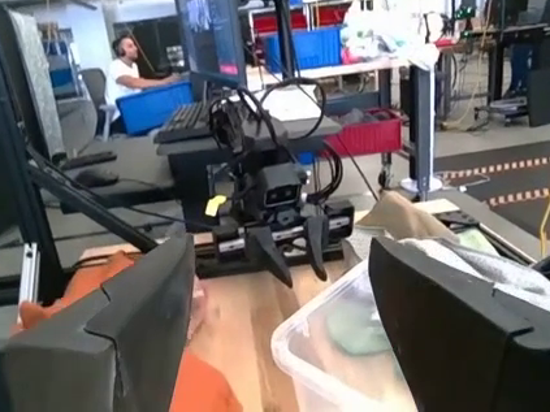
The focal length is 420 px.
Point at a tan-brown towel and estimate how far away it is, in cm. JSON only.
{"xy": [395, 216], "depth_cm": 61.3}
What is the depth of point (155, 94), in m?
2.501
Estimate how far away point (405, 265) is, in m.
0.086
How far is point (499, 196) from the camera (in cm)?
294.7
